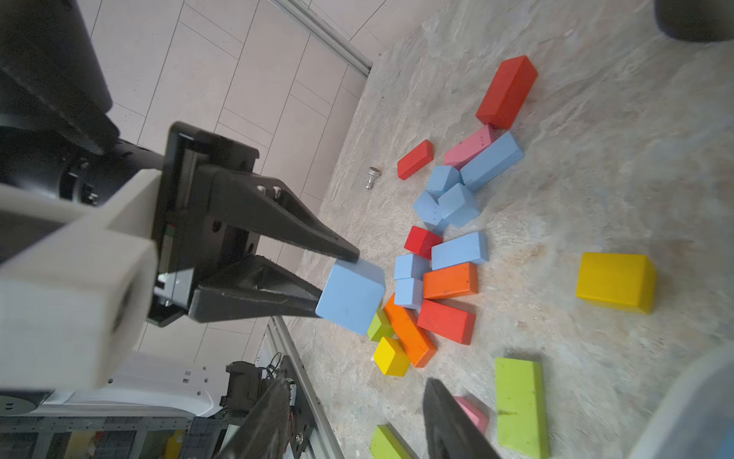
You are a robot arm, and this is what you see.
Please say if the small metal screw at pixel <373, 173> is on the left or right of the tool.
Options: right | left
right
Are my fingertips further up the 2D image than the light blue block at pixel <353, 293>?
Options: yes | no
no
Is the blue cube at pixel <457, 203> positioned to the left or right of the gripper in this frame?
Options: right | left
right
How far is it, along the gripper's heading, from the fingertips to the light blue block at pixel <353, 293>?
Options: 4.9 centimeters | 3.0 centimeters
4.9 centimeters
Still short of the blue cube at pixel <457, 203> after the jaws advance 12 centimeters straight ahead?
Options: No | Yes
Yes
